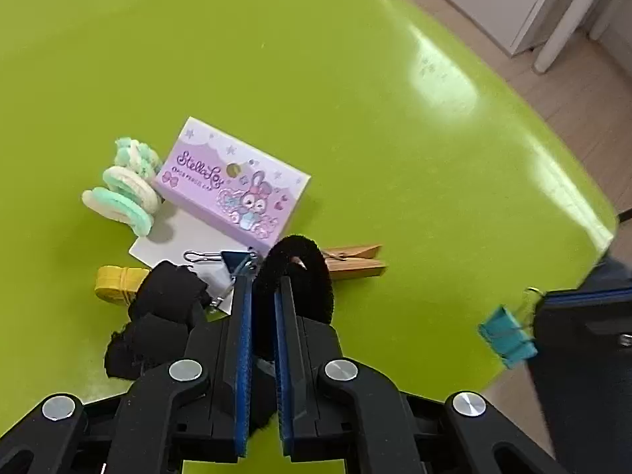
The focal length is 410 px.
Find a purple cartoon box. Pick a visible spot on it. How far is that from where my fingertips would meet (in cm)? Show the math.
Where the fingertips would meet: pixel (262, 297), depth ≈ 13.1 cm
Purple cartoon box: pixel (223, 180), depth ≈ 18.2 cm
Ahead = object depth - fingertip depth = 18.2 - 13.1 = 5.1 cm
Right of the fingertips ≈ -1.8 cm
Down from the fingertips ≈ -4.0 cm
Straight-line distance = sqrt(ahead^2 + right^2 + down^2) = sqrt(5.1^2 + (-1.8)^2 + (-4.0)^2) = 6.7 cm
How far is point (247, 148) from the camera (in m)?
0.181
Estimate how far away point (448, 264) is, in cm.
19.9
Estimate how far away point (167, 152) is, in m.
0.223
